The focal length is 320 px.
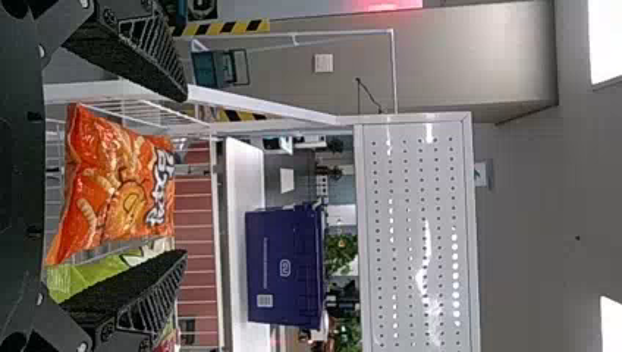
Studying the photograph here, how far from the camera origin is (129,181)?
36.2 centimetres

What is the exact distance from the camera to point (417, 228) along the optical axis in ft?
1.724

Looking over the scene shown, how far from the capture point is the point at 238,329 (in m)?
1.313

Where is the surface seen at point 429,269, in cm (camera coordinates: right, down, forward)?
(19.8, 15.9, 53.3)

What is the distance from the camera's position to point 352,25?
2190mm

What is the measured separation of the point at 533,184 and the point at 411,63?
1.298m

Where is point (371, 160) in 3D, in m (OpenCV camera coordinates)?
(0.100, -0.023, 0.523)

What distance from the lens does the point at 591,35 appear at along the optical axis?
5.847 feet

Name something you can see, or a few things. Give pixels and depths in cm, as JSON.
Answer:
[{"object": "orange bag", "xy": [116, 191], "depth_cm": 34.2}]

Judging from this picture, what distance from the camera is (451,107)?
7.056 ft

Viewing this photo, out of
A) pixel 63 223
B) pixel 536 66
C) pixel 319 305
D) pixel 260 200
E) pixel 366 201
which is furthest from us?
pixel 536 66

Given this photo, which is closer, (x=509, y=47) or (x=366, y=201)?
(x=366, y=201)

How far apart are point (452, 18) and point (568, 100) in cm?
89.9

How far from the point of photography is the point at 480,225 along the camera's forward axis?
3.200 meters

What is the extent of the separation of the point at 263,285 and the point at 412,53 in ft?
5.754

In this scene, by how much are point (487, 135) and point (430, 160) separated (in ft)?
9.443

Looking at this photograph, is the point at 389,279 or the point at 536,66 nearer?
the point at 389,279

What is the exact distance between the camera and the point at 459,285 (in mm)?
534
